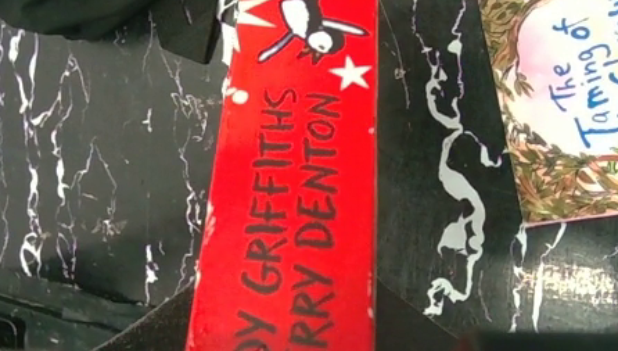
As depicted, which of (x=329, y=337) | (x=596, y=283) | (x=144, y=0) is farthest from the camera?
(x=144, y=0)

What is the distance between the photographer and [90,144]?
443 mm

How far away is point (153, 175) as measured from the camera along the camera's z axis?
1.356 ft

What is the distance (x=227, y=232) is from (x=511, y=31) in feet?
0.786

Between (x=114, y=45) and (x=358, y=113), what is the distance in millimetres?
372

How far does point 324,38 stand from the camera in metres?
0.099

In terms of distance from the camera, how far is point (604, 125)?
10.66 inches

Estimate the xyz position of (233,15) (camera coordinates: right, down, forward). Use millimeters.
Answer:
(-47, -99, 371)

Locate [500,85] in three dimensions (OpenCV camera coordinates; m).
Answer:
(0.092, -0.043, 0.291)

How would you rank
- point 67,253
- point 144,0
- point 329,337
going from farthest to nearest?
1. point 67,253
2. point 144,0
3. point 329,337

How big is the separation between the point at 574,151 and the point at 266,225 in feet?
0.761

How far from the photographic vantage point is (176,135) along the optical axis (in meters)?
0.401

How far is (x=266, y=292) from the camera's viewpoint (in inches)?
3.15

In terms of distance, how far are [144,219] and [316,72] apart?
347mm

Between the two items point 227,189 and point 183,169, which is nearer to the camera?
point 227,189

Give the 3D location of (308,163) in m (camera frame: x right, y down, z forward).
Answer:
(0.000, -0.002, 0.089)

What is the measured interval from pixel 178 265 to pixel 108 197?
78 millimetres

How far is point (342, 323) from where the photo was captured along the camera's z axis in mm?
79

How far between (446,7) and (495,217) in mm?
109

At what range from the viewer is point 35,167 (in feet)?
1.559

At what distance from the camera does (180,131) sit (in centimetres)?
39.9

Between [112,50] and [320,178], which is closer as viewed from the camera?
[320,178]

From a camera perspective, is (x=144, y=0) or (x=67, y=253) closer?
(x=144, y=0)
